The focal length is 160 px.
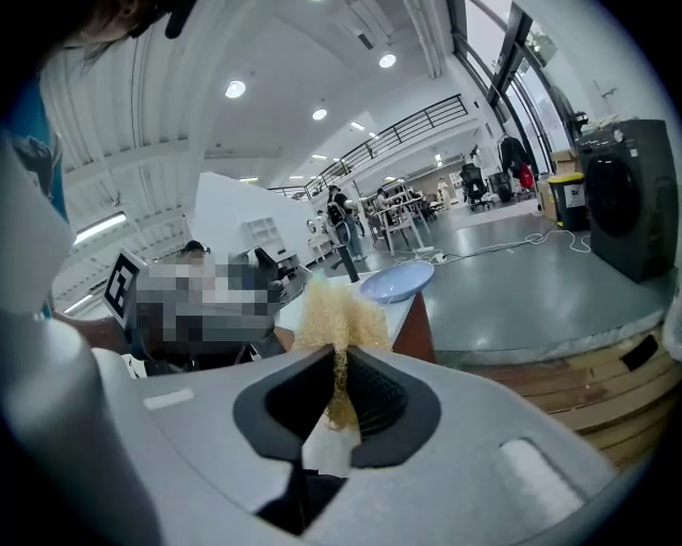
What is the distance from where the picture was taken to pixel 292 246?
15.589ft

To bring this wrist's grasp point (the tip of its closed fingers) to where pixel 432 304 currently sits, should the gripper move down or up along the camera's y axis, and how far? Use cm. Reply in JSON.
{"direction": "down", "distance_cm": 21.5}

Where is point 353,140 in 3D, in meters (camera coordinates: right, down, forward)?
(0.495, -5.148, 5.479)

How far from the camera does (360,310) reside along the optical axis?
4.46 inches

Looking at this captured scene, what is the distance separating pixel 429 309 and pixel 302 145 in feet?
22.995

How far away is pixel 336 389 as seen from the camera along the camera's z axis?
0.097 m

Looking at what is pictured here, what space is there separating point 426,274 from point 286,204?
5299 millimetres

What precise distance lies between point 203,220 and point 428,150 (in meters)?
6.634

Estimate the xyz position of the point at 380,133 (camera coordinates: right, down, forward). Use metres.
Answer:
(1.432, -4.819, 4.708)

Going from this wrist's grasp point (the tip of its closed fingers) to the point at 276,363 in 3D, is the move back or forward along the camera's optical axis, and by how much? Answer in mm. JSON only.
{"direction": "back", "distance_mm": 35}

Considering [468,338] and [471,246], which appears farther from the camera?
[471,246]

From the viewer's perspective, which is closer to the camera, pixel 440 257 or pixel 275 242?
pixel 440 257

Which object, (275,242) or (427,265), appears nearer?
(427,265)

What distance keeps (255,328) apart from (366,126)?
7285mm

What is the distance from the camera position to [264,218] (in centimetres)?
412.1

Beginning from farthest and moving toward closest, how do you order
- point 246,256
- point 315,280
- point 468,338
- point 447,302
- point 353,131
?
point 353,131 > point 246,256 > point 447,302 > point 468,338 > point 315,280

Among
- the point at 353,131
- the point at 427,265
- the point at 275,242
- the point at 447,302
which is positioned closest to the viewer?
the point at 427,265

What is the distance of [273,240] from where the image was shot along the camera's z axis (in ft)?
13.872

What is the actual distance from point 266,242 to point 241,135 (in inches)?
155.48

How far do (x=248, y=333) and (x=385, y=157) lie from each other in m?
6.332

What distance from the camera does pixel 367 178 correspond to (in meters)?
5.731

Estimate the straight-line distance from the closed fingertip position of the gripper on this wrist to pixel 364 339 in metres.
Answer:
0.024

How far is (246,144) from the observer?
4387 mm

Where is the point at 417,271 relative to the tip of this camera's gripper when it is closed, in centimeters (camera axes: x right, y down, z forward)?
(26.3, -4.3, 40.6)

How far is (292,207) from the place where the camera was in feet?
16.692

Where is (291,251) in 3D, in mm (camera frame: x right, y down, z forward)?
(-1473, -516, 4673)

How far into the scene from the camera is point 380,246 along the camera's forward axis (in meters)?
3.454
